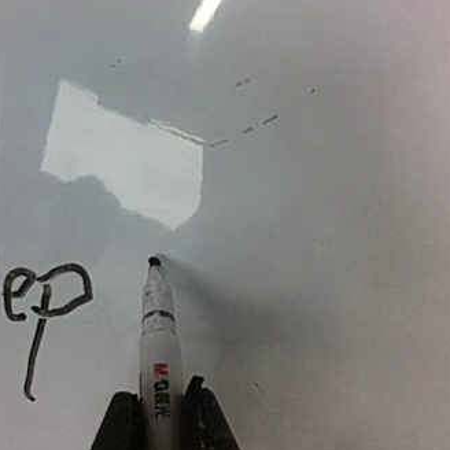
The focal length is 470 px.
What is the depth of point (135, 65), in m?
0.144
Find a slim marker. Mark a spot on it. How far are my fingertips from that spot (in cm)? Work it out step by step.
Where the fingertips would meet: pixel (169, 412), depth ≈ 9.4 cm
Slim marker: pixel (158, 351), depth ≈ 10.5 cm
Forward = object depth − fingertip depth = 10.5 − 9.4 = 1.1 cm
Right of the fingertips ≈ -0.2 cm
Down from the fingertips ≈ -1.0 cm
Total distance = √(forward² + right² + down²) = √(1.1² + (-0.2)² + (-1.0)²) = 1.5 cm
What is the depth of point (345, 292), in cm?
14.0
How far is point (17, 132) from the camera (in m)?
0.152
